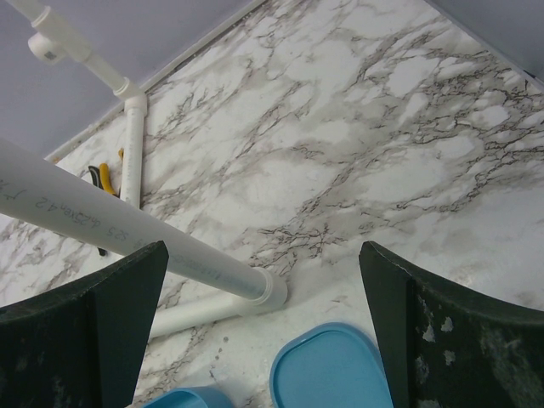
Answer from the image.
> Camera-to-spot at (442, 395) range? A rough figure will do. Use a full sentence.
The spot at (442, 395) is at a depth of 8 centimeters.
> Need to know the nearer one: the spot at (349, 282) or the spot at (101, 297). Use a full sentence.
Comparing how far the spot at (349, 282) and the spot at (101, 297) are from the camera, the nearer is the spot at (101, 297).
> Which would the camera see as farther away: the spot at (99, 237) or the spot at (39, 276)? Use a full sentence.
Comparing how far the spot at (99, 237) and the spot at (39, 276) are from the camera, the farther is the spot at (39, 276).
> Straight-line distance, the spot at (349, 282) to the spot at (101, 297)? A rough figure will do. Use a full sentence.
Going straight from the spot at (349, 282) to the spot at (101, 297) covers 25 centimeters.
